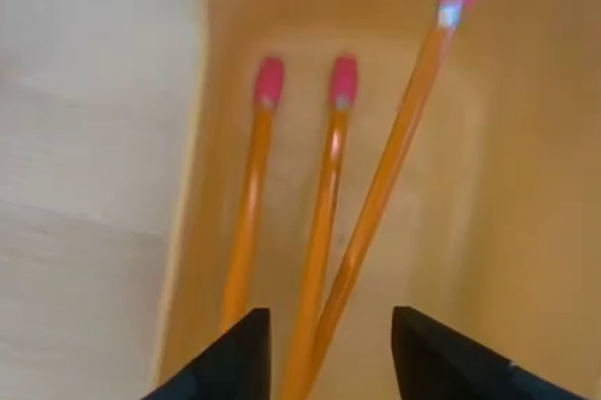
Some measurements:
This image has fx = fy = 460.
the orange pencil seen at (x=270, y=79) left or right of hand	left
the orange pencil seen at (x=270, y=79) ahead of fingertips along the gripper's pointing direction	11.1 centimeters
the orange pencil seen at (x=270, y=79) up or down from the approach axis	up
